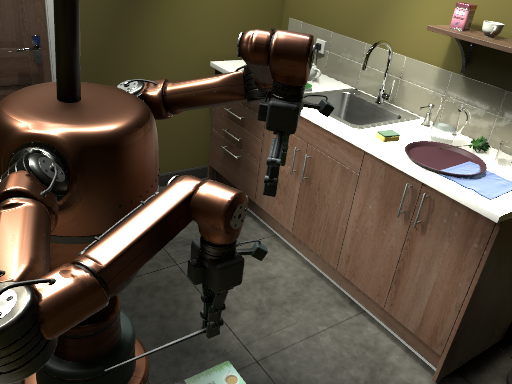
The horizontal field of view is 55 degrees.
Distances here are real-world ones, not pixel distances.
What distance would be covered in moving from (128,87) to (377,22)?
1965 millimetres

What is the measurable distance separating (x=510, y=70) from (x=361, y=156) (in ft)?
2.56

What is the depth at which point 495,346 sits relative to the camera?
2.50 metres

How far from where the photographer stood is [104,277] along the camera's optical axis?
0.69m

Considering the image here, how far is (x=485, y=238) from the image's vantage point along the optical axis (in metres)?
1.89

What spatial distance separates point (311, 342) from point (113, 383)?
117.4 cm

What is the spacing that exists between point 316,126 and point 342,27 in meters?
0.87

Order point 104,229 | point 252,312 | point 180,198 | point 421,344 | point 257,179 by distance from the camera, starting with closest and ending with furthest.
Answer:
point 180,198 < point 104,229 < point 421,344 < point 252,312 < point 257,179

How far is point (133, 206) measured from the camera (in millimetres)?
1131

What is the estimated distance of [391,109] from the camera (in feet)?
9.05

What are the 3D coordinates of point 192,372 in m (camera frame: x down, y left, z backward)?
(0.788, 0.277, -2.142)

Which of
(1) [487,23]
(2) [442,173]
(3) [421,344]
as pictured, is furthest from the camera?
(3) [421,344]

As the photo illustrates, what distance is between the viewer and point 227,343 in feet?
7.58

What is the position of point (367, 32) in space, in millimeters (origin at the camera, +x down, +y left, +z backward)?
(-944, -660, -2904)

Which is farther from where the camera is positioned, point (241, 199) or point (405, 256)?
point (405, 256)

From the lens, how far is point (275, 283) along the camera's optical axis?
274.0cm

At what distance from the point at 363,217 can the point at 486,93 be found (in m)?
0.84

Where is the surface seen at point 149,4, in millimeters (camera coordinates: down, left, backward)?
(-1113, 632, -2912)

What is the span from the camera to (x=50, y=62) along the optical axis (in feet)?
9.01

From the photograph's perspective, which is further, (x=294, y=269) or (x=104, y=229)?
(x=294, y=269)

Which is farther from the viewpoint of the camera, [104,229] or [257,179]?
[257,179]

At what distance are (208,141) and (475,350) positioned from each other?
220.7 cm

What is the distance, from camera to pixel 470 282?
6.517ft
